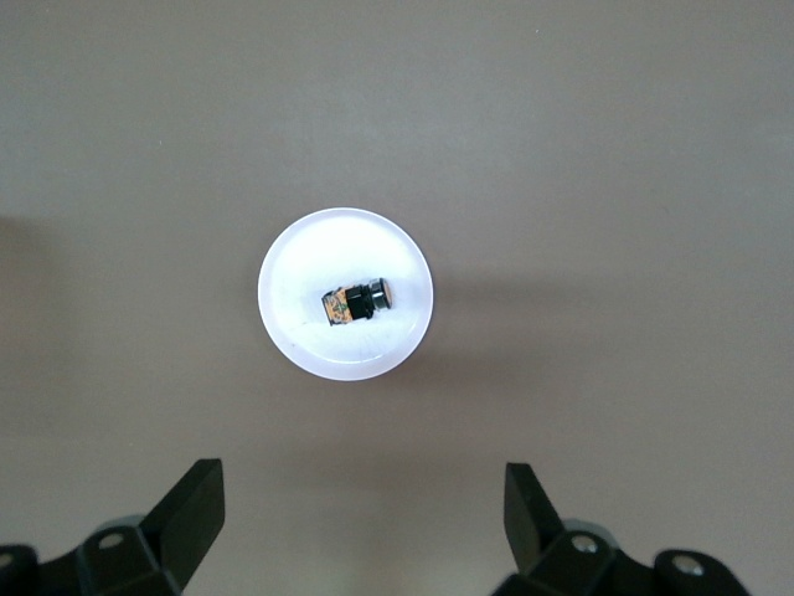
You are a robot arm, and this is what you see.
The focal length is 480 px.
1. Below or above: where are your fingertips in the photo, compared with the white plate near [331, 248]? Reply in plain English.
The fingertips appear below the white plate near [331, 248] in the photo.
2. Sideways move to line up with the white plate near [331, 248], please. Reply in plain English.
6 cm to the left to line up with the white plate.
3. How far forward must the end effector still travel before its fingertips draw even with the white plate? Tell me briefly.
Still 36 cm.
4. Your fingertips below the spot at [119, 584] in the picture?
No.
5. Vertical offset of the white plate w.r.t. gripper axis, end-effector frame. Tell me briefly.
About 7 cm up.
